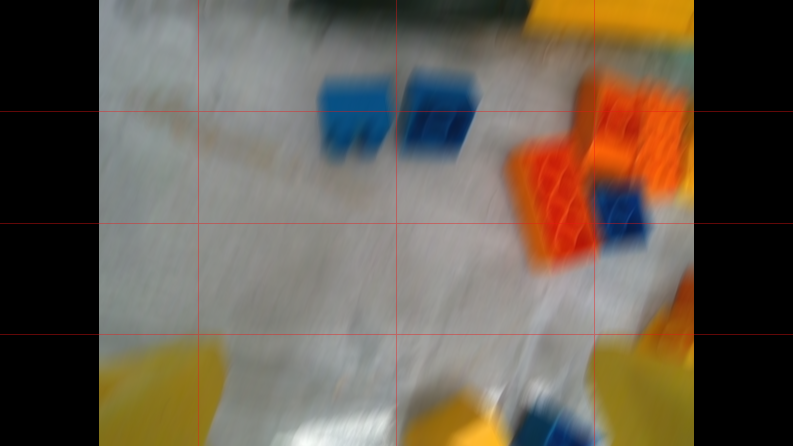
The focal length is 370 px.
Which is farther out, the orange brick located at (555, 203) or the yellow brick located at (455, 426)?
The orange brick, I'd say.
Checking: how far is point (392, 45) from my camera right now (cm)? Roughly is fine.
Point (392, 45) sits about 20 cm away.
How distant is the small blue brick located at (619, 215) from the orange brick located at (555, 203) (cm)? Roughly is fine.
~4 cm
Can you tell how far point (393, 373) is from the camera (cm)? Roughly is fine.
18 cm, roughly.
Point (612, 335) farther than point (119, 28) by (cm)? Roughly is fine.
Point (612, 335) is 4 cm farther back.
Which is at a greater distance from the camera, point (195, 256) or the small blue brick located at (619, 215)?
The small blue brick located at (619, 215), I'd say.
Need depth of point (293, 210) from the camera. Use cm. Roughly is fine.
Close to 18 cm.
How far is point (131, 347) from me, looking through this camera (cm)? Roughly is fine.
16 cm from the camera.
